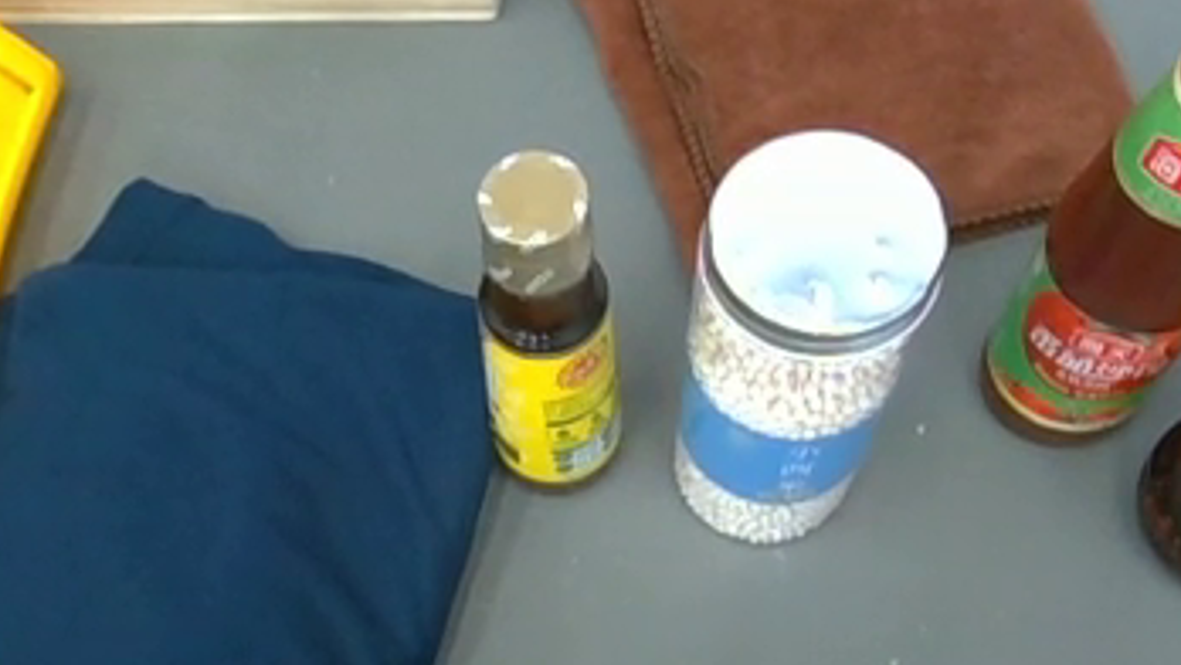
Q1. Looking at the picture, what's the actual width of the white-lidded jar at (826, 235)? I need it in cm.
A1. 5.2 cm

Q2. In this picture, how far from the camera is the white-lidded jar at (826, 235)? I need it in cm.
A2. 31.8 cm

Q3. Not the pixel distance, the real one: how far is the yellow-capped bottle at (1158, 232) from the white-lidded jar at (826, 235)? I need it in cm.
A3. 9.4 cm

